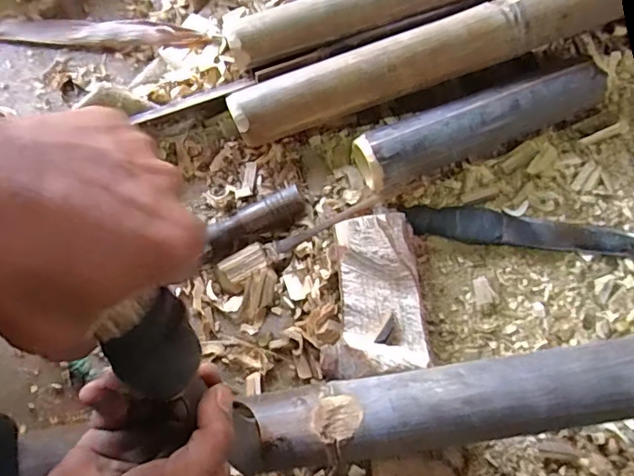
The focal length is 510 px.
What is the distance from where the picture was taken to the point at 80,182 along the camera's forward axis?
18.8 cm

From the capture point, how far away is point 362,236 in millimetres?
443

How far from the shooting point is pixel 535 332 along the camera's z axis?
490 mm

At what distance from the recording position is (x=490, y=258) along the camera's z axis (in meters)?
0.50

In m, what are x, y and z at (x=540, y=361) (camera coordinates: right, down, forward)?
(0.169, 0.093, 0.384)

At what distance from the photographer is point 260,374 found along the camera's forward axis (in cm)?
46.4

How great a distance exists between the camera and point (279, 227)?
1.621 feet

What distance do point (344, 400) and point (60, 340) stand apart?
0.751ft

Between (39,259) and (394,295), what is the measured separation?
0.32 m

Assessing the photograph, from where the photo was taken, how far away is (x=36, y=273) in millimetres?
180

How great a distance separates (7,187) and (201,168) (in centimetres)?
34.8

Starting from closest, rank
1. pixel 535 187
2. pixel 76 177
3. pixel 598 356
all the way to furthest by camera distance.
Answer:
pixel 76 177, pixel 598 356, pixel 535 187

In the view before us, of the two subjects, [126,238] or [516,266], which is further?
[516,266]

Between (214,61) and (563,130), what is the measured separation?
0.37 meters

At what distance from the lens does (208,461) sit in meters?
0.26

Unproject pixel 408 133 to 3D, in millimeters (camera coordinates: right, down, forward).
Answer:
(84, -96, 466)

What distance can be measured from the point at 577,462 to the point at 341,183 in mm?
334

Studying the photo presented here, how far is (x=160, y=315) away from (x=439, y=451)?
26.5cm

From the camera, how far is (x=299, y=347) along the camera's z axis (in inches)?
18.19

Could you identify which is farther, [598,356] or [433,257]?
[433,257]

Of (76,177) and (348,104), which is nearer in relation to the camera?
(76,177)

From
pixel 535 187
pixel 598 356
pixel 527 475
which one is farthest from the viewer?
pixel 535 187

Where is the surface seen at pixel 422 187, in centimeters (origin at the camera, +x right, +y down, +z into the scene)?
(10.7, -5.1, 51.5)
